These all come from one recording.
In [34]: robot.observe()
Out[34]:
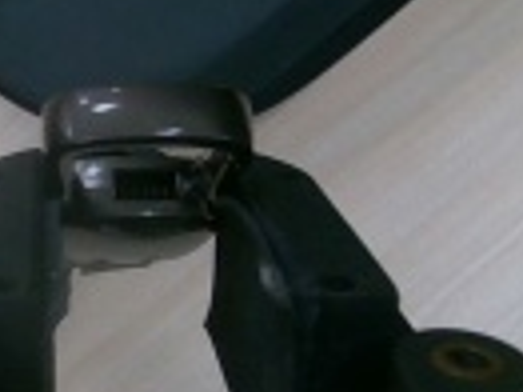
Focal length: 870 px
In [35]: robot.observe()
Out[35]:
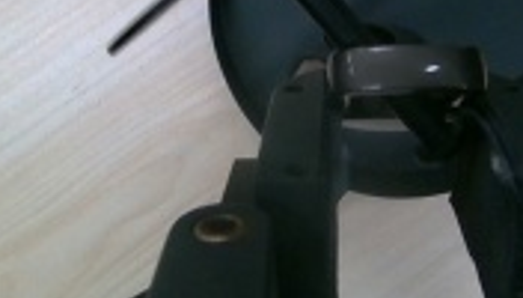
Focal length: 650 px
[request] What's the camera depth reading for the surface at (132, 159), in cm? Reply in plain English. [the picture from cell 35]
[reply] Approximately 28.4 cm.
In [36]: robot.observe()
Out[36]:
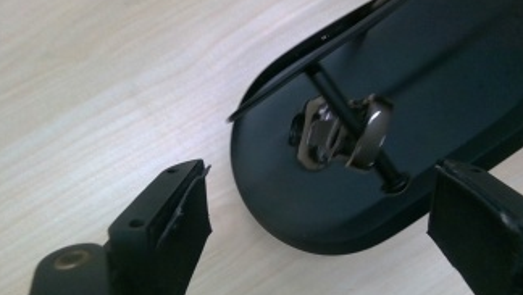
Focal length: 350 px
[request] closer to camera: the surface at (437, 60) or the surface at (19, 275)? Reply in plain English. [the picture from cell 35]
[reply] Going with the surface at (437, 60).
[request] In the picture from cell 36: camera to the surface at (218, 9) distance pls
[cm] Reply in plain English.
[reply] Somewhere near 26.7 cm.
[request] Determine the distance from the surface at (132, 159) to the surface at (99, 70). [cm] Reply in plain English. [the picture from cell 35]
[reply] Estimated: 4.0 cm.
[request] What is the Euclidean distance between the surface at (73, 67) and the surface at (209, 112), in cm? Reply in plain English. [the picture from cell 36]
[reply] approx 10.1 cm
